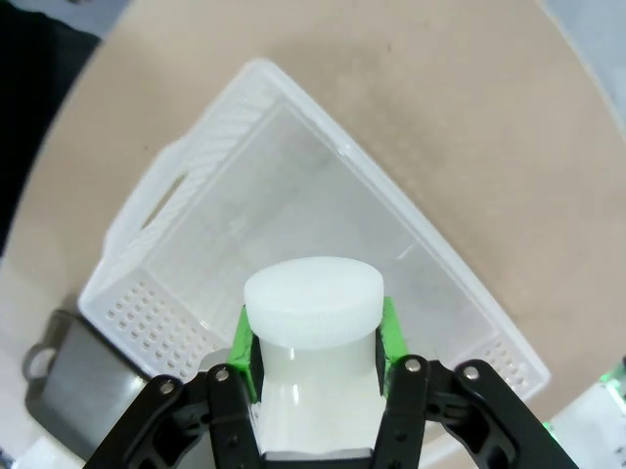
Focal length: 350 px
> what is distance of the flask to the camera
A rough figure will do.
5 in.
